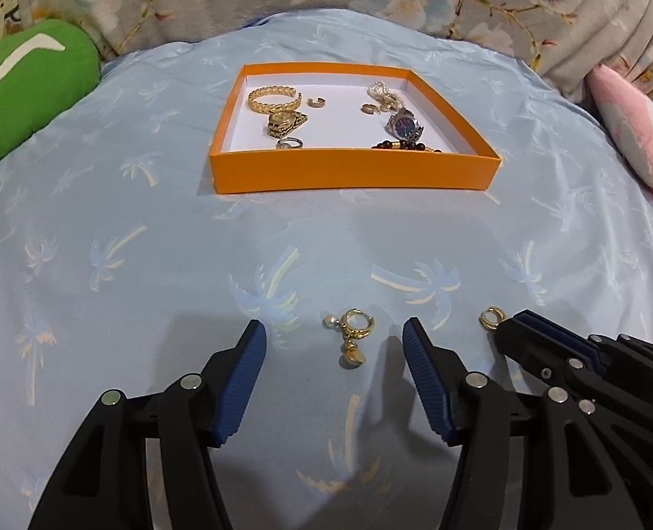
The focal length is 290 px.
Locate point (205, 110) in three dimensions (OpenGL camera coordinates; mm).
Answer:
(-125, 157, -252)

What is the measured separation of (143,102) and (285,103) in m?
0.191

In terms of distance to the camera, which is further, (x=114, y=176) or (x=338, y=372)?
(x=114, y=176)

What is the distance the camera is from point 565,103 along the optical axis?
415 mm

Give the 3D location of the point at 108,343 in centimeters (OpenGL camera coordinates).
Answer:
(-10.9, -4.1, -11.3)

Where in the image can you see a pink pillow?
[642,138]

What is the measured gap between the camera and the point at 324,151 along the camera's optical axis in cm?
16.3

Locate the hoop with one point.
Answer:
(492, 318)

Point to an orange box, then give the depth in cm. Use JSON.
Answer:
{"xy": [356, 171], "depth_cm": 17.9}

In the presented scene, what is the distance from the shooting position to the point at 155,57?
0.322 metres

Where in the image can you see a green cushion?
(18, 89)

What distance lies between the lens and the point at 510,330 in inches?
4.64

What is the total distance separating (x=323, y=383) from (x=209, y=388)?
5.3 centimetres

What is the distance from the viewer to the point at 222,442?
0.065 meters

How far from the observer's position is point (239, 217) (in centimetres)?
16.8

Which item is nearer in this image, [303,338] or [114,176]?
[303,338]

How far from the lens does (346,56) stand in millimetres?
345

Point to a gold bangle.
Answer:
[271,98]

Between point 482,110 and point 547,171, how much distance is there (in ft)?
0.444

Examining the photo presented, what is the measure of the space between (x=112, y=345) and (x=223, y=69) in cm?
36.6

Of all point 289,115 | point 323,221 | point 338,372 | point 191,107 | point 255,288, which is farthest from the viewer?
point 191,107

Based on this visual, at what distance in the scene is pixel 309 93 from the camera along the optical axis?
0.930ft
